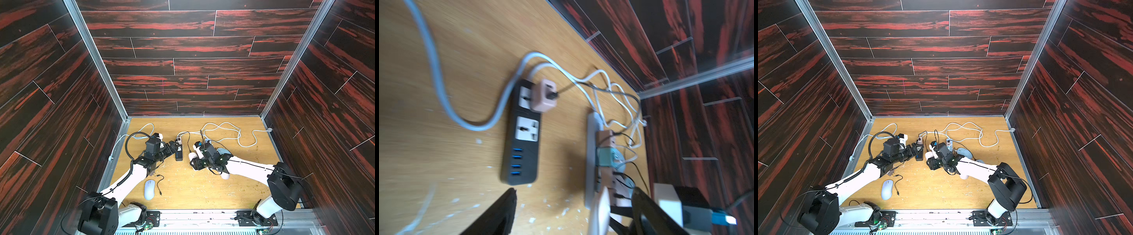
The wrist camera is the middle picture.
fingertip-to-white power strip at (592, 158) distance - 24 cm
